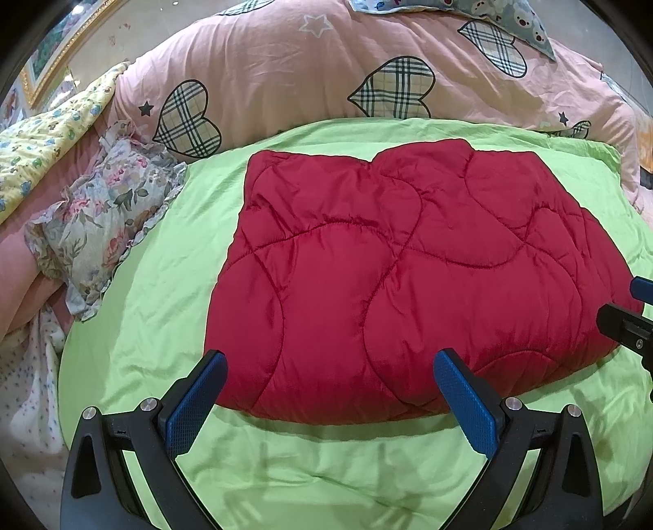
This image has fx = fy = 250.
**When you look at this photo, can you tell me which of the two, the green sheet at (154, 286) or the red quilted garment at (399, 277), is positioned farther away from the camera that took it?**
the green sheet

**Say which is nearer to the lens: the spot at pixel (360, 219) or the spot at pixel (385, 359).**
the spot at pixel (385, 359)

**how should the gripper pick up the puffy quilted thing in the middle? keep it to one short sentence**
Pinch a thick fold of the fabric and lift slowly so it doesn't slip or unfold.

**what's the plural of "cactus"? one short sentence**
The plural of "cactus" is "cacti" or "cactuses".

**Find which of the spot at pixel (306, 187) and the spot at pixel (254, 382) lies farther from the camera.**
the spot at pixel (306, 187)

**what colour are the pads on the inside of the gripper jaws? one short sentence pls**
The pads are blue.

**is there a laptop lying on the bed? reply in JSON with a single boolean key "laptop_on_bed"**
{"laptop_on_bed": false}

